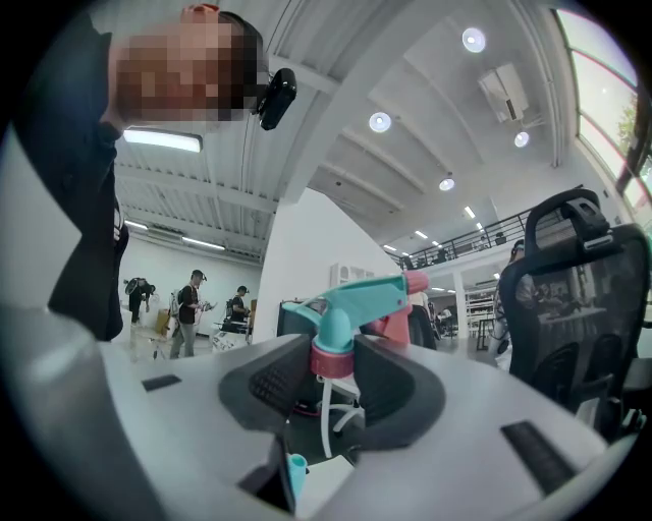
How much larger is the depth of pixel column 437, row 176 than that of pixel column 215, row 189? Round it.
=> 1.8 metres
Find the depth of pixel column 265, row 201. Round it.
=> 2.4 metres
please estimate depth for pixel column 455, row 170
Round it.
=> 3.6 metres
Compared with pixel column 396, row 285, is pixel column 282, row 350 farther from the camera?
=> no
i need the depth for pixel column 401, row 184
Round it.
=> 4.3 metres
